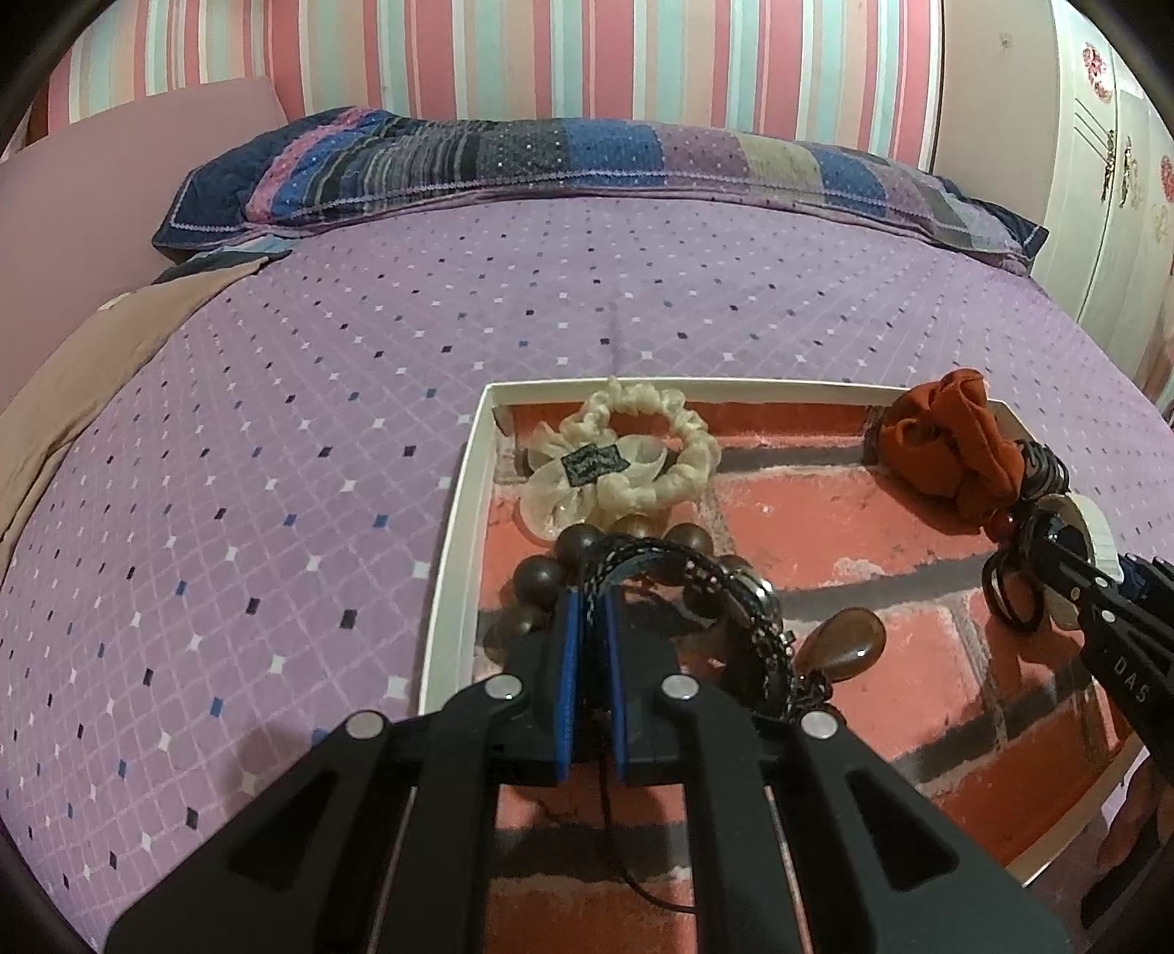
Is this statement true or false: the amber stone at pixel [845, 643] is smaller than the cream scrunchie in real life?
true
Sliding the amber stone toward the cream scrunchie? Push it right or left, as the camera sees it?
left
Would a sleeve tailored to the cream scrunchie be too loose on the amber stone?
yes
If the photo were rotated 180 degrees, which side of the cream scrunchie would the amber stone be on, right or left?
left
